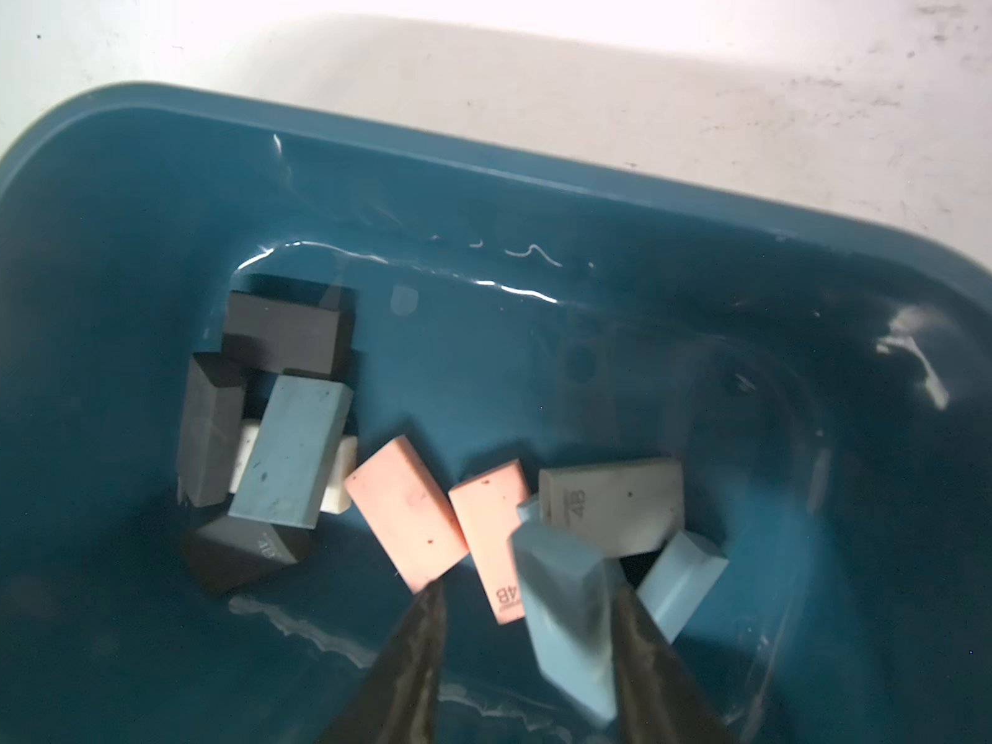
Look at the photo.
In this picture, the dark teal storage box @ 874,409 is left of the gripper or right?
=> right
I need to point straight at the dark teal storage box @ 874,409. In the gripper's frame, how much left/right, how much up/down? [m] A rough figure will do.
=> right by 0.09 m, up by 0.03 m
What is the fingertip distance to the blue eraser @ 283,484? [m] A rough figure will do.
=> 0.08 m
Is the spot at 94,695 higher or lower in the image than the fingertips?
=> lower
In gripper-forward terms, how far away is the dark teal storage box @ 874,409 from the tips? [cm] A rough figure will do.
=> 3 cm
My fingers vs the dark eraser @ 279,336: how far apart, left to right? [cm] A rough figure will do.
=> left by 9 cm
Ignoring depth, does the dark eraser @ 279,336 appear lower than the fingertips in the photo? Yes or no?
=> no
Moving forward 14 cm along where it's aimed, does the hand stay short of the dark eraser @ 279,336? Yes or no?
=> no
